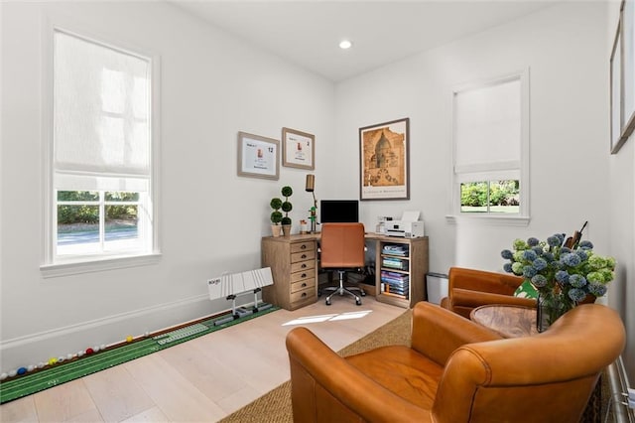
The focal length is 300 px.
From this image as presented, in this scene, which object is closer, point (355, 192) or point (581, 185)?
point (581, 185)

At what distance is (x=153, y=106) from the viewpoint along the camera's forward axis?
2.76 metres

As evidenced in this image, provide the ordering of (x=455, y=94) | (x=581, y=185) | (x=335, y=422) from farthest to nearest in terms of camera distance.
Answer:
(x=455, y=94), (x=581, y=185), (x=335, y=422)

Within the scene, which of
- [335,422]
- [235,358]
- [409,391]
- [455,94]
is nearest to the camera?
[335,422]

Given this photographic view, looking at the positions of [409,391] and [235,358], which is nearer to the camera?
[409,391]

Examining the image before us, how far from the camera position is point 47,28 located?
7.22 ft

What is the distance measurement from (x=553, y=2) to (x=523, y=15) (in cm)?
24

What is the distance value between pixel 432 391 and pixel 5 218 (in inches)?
110

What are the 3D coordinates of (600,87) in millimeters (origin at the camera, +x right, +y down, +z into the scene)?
(2483, -1083, 2637)

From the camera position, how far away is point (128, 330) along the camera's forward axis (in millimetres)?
2586

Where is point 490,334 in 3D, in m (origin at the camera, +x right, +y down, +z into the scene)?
(0.74, 0.53, 1.29)

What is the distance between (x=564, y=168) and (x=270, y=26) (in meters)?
3.25

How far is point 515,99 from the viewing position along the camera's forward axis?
3123mm

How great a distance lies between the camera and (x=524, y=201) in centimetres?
303

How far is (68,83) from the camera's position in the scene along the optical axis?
233cm

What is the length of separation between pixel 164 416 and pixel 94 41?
280 centimetres

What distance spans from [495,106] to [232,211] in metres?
3.10

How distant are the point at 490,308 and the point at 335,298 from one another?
225 centimetres

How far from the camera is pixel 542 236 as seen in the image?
2959 millimetres

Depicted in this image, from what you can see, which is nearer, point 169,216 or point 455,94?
point 169,216

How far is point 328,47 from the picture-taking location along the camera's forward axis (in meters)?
3.64

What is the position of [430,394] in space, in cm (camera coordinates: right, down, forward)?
(45, 73, 119)

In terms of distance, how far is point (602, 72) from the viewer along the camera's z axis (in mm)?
2629
